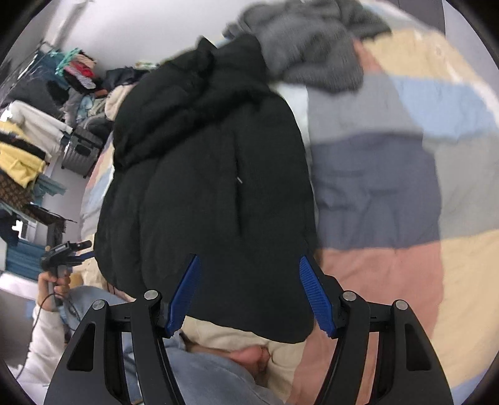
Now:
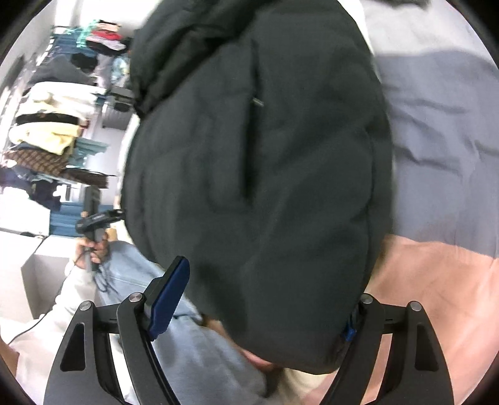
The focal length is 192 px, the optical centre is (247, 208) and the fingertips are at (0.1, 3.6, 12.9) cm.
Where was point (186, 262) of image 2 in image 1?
[198, 260]
